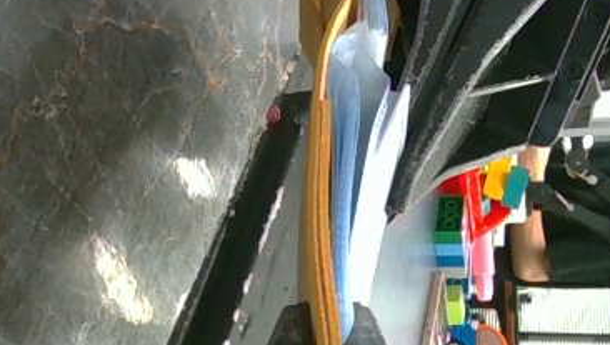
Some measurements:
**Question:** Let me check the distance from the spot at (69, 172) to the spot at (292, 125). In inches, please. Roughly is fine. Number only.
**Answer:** 7

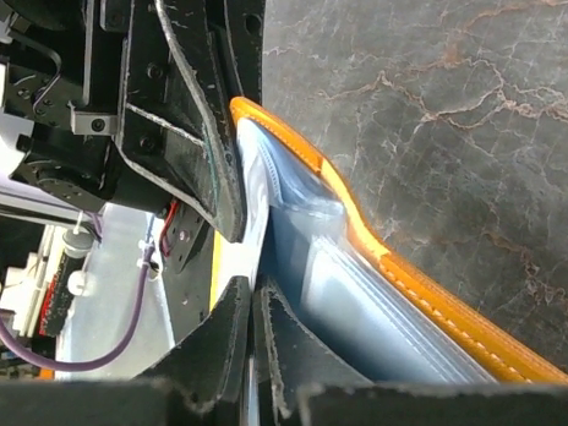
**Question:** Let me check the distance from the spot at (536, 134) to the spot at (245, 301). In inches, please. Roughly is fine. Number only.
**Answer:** 5

